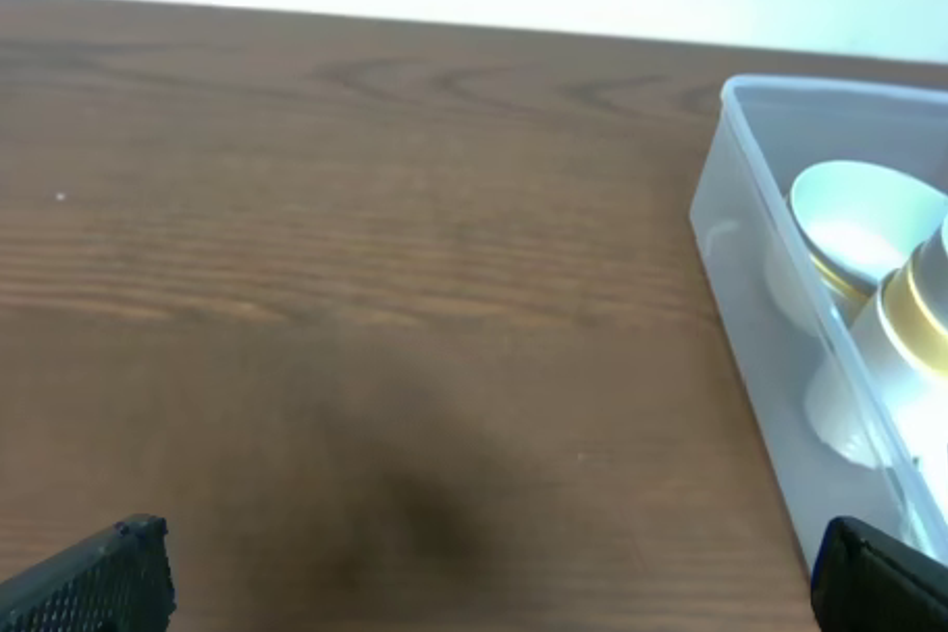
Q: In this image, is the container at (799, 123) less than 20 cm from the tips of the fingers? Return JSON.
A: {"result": false}
